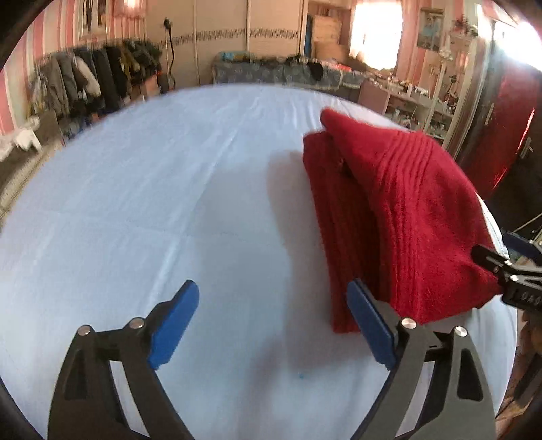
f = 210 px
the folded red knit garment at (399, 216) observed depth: 12cm.
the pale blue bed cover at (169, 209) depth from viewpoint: 21cm.
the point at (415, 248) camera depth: 11cm.
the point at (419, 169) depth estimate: 15cm.
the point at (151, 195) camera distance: 22cm.
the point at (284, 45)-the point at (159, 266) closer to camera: The point at (159, 266).
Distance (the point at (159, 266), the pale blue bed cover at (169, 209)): 7cm.
